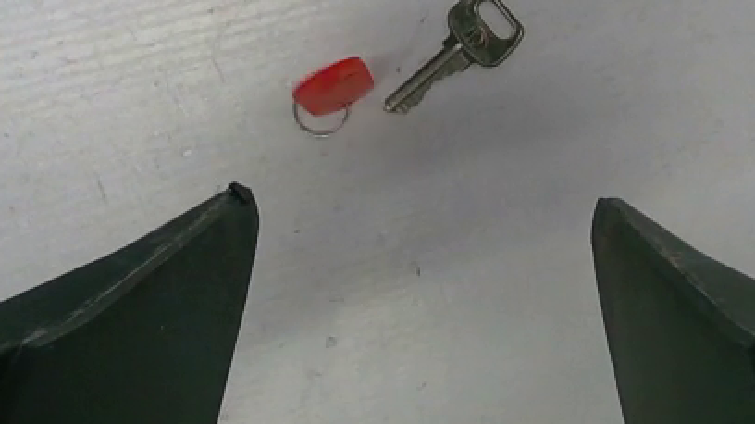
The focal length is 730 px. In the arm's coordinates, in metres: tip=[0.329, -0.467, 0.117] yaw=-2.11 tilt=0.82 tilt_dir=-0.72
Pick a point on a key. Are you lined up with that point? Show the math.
Key: at (470, 43)
Where the gripper would land if it went straight down: (379, 153)
Gap right in the image ≈ 0.030 m
Gap up in the image ≈ 0.037 m
Image right, in the arm's axes = (cos(yaw), sin(yaw)) = (cos(-2.11), sin(-2.11)) = (-0.513, -0.858)
Image up, in the arm's axes = (-sin(yaw), cos(yaw)) = (0.858, -0.513)
Move = gap right × image right + gap up × image up = 0.030 × (-0.513, -0.858) + 0.037 × (0.858, -0.513) = (0.016, -0.045) m
Goal = tip + move = (0.329, -0.467) + (0.016, -0.045) = (0.345, -0.512) m
Length of the move = √(0.016² + (-0.045)²) = 0.048 m
Lined up (within 0.02 m)? 0.048 ≥ 0.02, so no
